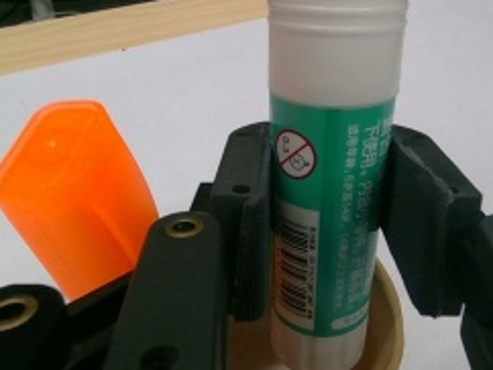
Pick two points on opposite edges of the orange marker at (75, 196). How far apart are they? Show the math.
True size ≈ 2.2 cm
Edges: (21, 234), (132, 157)
Apparent size = √((132 − 21)² + (234 − 157)²) = 135 px
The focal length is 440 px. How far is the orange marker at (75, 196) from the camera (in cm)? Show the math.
Depth = focal length × true size / apparent size = 440 × 2.2 / 135 = 7.2 cm
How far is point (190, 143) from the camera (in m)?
0.252
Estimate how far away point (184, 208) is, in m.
0.222
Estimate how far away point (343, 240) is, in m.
0.093
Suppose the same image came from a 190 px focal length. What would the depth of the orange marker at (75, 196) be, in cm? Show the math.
Depth = focal length × true size / apparent size = 190 × 2.2 / 135 = 3.1 cm
